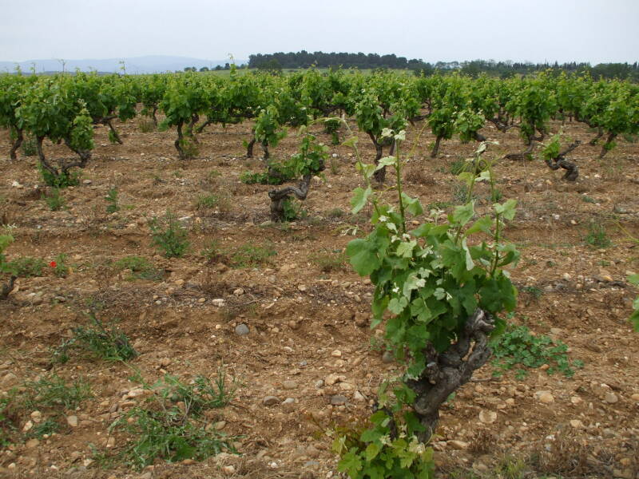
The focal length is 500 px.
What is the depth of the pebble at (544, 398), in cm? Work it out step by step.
Edges: (534, 397), (554, 397)
Physical size ≈ 14.6 cm
Size in pixels = 554 - 534 = 20 px
Depth = focal length × physical size / size in pixels = 500 × 14.6 / 20 = 365.0 cm
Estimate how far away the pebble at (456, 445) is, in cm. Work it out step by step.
Edges: (446, 442), (468, 446)
Physical size ≈ 14.7 cm
Size in pixels = √((468 - 446)² + (446 - 442)²) = 22 px
Depth = focal length × physical size / size in pixels = 500 × 14.7 / 22 = 334.1 cm
